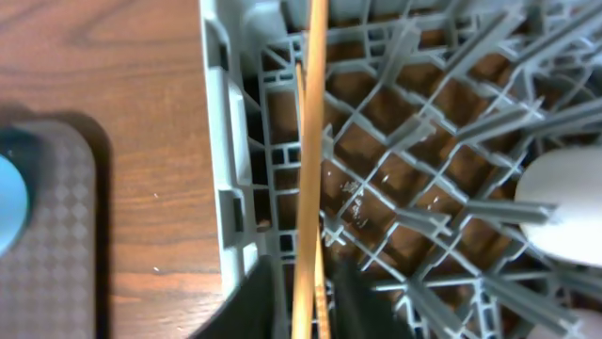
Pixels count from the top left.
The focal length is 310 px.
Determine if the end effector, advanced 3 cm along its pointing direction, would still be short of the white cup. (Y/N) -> Y
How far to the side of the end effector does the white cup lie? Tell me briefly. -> Close to 14.8 cm right.
